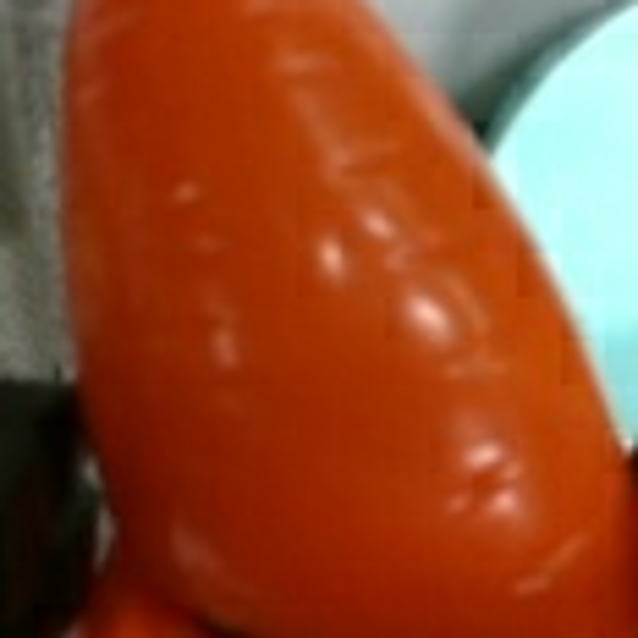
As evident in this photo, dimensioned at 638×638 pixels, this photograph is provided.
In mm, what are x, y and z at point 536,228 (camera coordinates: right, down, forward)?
(67, -28, 256)

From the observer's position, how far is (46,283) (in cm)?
24.8

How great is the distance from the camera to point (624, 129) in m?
0.243

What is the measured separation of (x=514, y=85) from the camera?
0.214 m

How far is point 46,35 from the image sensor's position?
202 mm

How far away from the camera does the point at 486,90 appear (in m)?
0.236

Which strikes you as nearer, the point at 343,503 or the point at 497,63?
the point at 343,503

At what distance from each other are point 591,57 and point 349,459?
20.6 centimetres

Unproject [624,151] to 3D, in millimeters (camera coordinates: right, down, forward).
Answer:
(90, -49, 247)

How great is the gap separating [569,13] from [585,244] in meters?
0.070

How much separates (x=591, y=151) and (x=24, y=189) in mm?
161

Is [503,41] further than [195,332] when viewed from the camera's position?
Yes

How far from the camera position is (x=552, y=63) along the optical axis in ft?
0.625

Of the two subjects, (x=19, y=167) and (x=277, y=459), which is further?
(x=19, y=167)

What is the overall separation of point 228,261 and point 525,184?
21.0 cm

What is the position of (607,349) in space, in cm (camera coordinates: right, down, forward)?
(9.6, 1.0, 27.4)

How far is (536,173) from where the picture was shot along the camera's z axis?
0.805ft

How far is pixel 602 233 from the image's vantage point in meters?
0.261

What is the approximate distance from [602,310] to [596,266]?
1.5cm

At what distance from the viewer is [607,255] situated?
265mm

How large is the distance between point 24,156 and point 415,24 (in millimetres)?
110
